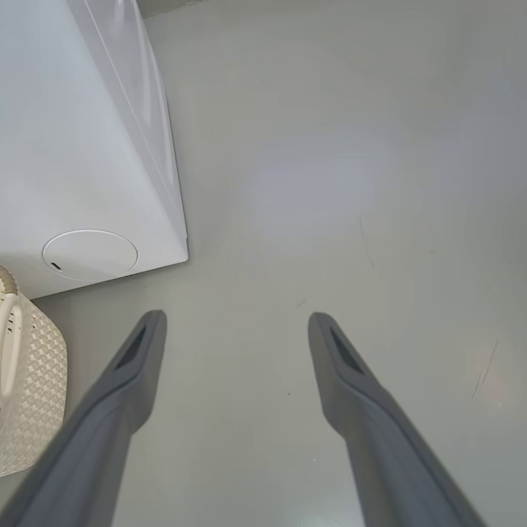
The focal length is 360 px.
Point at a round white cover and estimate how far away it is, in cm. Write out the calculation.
Location: (88, 253)
Opposite edges: (43, 248), (136, 262)
Apparent size = √((136 − 43)² + (262 − 248)²) = 94 px
Actual size ≈ 9.8 cm
Depth = focal length × actual size / apparent size = 360 × 9.8 / 94 = 37.5 cm
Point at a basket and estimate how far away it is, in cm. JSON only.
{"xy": [36, 351], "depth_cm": 33.0}
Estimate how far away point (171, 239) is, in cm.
39.5
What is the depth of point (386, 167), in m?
0.450
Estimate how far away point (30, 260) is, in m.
0.382
